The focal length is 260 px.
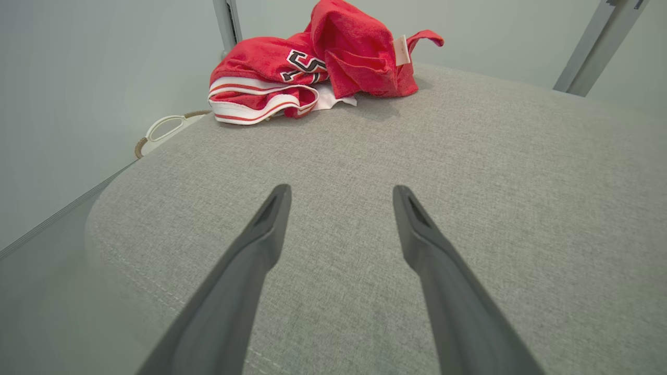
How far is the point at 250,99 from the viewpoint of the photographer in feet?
0.909

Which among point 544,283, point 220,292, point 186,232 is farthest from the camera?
point 186,232

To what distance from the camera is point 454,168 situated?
0.226 meters

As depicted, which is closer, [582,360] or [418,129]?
[582,360]

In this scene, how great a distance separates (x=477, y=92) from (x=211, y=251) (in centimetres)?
35.5

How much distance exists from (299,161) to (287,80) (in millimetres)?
105

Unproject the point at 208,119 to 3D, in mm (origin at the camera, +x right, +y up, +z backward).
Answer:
(-149, 72, -301)

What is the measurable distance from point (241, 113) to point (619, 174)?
1.215ft

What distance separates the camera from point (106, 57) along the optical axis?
531 mm

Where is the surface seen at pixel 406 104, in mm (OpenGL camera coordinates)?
(87, 90, -304)

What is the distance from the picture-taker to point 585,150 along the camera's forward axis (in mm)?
242

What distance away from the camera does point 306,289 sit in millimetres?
163

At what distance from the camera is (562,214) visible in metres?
0.190

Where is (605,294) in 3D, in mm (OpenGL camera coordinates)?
(171, -73, -151)

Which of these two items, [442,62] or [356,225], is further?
[442,62]

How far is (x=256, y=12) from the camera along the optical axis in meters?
0.822

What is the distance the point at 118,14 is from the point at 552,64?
39.00 inches

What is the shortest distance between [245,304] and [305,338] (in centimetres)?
10.2

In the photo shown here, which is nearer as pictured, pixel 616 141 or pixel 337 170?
pixel 337 170

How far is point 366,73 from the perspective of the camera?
0.844 ft

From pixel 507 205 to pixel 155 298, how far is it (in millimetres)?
268

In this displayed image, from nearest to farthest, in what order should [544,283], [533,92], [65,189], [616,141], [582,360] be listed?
[582,360], [544,283], [616,141], [533,92], [65,189]

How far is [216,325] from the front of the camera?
5.6 centimetres
